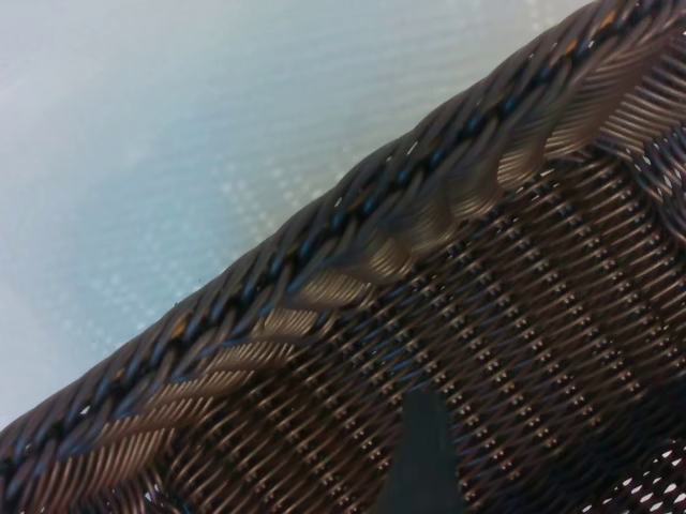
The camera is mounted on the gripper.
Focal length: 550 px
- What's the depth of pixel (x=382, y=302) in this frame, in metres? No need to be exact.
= 0.25
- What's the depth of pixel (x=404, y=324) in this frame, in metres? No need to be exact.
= 0.26
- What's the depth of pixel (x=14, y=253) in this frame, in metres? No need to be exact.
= 0.26
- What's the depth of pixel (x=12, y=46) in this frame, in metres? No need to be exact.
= 0.25
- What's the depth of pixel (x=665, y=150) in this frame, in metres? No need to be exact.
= 0.24
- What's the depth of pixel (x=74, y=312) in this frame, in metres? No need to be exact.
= 0.26
